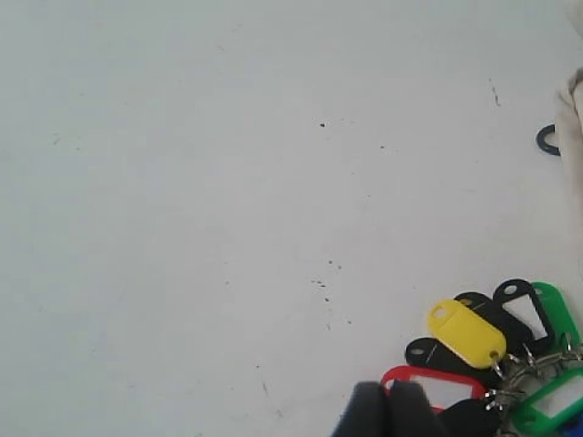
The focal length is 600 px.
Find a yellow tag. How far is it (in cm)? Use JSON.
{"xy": [468, 336], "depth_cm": 27.8}
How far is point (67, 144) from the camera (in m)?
0.436
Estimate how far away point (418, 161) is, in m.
0.401
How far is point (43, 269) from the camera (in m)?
0.344
